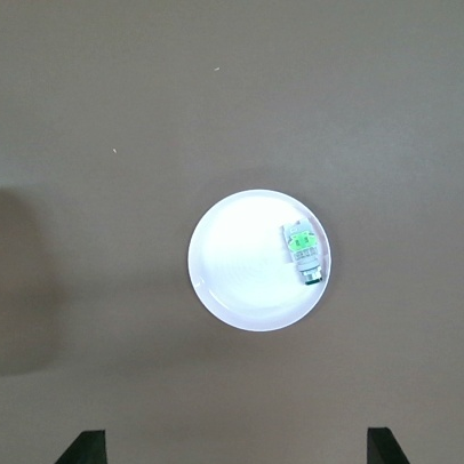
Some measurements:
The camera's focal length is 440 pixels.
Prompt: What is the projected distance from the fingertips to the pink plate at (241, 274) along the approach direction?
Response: 16.9 in

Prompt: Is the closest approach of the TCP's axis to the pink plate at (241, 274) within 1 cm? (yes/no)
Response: no

